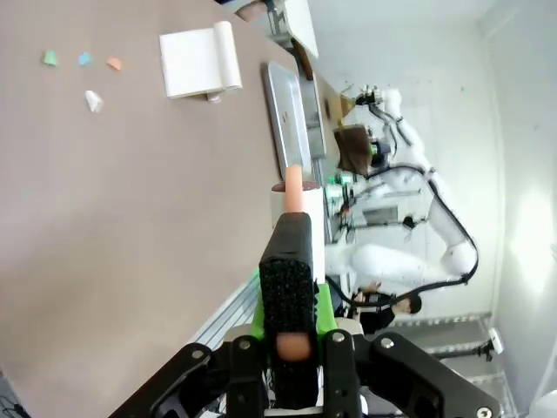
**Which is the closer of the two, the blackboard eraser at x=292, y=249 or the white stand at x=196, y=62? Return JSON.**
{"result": "blackboard eraser"}

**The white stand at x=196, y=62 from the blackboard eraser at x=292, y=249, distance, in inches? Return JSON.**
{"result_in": 16.8}

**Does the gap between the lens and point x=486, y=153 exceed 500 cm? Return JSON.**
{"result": false}

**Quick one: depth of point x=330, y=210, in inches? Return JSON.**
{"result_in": 96.1}

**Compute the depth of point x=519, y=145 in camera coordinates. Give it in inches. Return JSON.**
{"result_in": 108.7}

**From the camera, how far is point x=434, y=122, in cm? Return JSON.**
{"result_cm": 351.1}

